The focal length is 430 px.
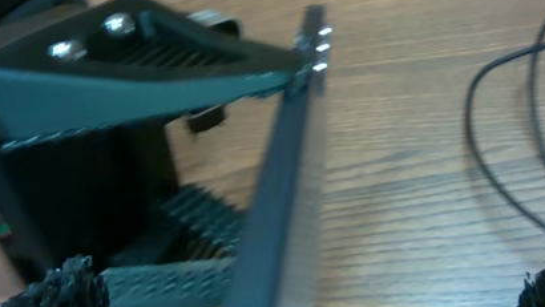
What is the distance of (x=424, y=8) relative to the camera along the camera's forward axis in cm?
41.1

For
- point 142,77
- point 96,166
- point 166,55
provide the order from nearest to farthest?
1. point 142,77
2. point 166,55
3. point 96,166

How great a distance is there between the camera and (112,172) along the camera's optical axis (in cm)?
17.1

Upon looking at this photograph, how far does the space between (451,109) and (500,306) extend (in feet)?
0.521

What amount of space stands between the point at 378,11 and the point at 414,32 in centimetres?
4.9

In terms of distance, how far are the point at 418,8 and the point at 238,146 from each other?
0.225 metres

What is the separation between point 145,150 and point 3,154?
0.057m

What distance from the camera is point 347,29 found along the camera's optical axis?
42.8 cm

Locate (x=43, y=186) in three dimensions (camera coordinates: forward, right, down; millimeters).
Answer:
(142, -70, 10)

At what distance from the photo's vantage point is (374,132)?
36.3 cm

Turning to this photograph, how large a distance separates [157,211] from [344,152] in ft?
0.671

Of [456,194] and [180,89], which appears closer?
[180,89]

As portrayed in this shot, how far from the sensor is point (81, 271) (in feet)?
0.303

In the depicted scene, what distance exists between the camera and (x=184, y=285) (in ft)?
0.531

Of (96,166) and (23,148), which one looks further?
(96,166)

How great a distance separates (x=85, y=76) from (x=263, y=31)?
371 mm

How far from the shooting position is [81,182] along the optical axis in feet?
0.513

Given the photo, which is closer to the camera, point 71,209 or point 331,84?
point 71,209

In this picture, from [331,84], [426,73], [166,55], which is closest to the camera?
[166,55]

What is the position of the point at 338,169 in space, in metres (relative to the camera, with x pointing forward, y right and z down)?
(0.357, 0.056, 0.013)

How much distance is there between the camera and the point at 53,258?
5.91 inches

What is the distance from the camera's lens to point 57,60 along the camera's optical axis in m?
0.116

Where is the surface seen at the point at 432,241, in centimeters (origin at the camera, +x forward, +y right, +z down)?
(30.5, 11.7, 6.4)
